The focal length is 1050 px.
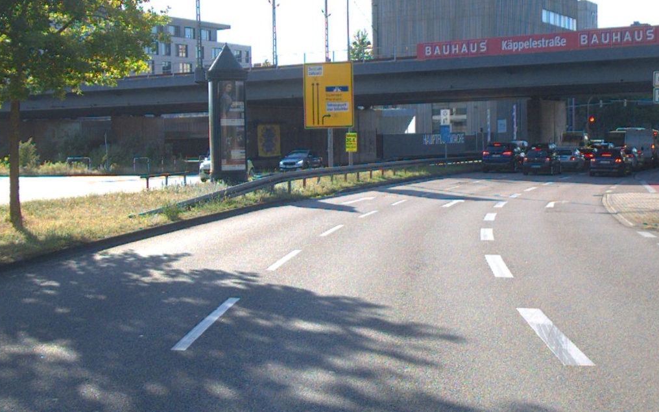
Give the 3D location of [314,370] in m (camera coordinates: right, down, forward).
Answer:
(-0.11, 1.20, 8.06)

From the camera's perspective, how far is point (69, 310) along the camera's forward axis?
1075 cm

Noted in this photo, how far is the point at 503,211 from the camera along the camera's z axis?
30.3 m

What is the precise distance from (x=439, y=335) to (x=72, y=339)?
3.28 metres

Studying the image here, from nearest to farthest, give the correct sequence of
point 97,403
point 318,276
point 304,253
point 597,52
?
1. point 97,403
2. point 318,276
3. point 304,253
4. point 597,52

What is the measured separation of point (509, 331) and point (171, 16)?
14.4 metres

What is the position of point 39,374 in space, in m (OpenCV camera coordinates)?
(-2.09, 1.15, 7.63)

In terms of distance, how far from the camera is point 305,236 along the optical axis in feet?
68.1

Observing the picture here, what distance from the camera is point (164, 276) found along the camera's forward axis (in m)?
13.9

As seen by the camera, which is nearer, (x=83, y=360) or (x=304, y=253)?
(x=83, y=360)

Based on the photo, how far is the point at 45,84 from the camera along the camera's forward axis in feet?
66.7

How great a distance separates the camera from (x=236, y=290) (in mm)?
12534

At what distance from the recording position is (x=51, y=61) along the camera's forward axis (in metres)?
19.8

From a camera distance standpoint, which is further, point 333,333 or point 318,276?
point 318,276

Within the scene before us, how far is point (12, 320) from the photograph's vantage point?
10.1 m

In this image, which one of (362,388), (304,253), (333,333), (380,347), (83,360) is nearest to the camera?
(362,388)

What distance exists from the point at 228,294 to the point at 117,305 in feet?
4.99

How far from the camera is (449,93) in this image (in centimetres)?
7266

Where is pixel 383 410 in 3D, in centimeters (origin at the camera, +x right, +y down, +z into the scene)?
(35, 126, 682)

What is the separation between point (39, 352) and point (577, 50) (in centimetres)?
5595

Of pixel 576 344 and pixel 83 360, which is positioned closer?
pixel 83 360

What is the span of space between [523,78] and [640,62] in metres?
7.53

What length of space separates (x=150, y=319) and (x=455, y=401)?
4.16 m
